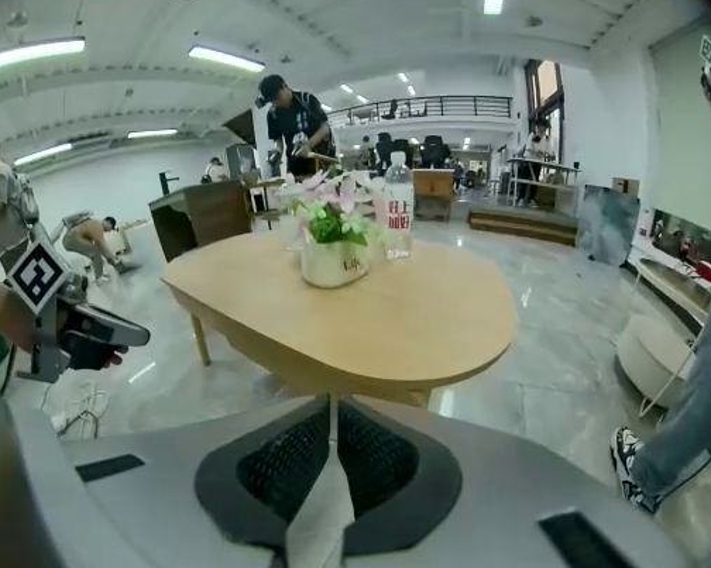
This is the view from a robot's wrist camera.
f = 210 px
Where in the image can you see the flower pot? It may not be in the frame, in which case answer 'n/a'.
(335, 247)
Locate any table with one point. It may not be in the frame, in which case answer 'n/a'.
(380, 310)
